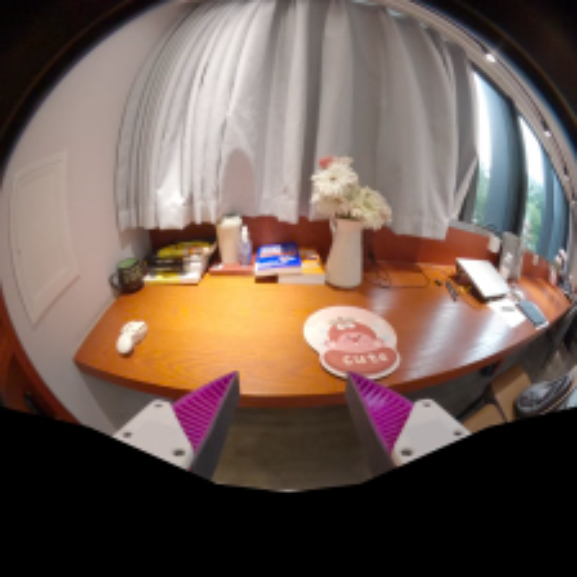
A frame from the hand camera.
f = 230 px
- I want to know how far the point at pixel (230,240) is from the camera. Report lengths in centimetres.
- roughly 71.7 centimetres
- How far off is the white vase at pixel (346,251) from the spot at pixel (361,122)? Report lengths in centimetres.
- roughly 49.2 centimetres
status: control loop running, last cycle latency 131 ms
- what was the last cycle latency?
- 131 ms
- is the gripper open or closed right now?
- it's open
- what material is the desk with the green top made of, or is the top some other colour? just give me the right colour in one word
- brown
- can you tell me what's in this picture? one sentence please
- a gripper faces a wooden desk with a vase of flowers, some books, a dark mug and a pink and white mat on it, with grey curtains and a window behind.
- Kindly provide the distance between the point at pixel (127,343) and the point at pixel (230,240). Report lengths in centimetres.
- roughly 45.8 centimetres
